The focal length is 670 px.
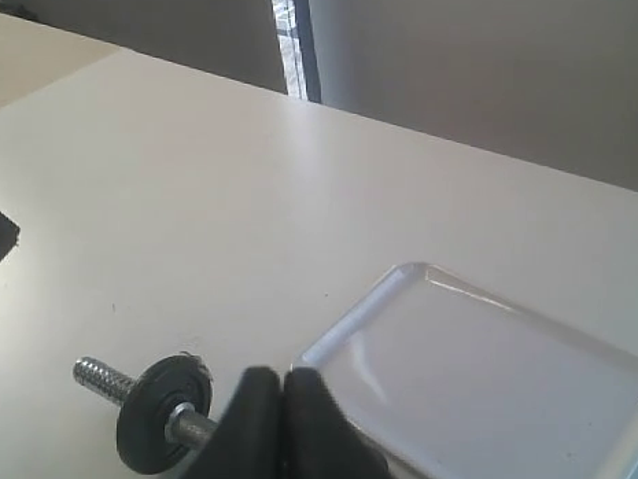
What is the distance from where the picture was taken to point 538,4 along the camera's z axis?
3.634ft

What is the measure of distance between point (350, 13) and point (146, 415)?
3.576 ft

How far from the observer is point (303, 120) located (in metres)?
0.968

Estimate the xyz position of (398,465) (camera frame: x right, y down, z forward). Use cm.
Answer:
(6.0, 17.1, 52.1)

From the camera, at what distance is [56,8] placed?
7.521 ft

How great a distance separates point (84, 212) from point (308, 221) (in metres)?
0.294

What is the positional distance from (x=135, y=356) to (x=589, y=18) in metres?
0.851

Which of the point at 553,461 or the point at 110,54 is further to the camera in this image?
the point at 110,54

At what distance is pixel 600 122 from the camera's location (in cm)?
114.9

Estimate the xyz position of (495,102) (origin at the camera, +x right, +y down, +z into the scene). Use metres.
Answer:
(0.325, -0.253, 1.276)

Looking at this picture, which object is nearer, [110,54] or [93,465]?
[93,465]

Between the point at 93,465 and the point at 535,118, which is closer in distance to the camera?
the point at 93,465

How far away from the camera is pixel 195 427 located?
0.503 m

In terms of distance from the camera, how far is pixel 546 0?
43.13 inches

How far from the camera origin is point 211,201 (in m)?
0.831

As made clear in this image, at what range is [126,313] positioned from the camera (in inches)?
26.98

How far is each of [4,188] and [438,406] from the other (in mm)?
671
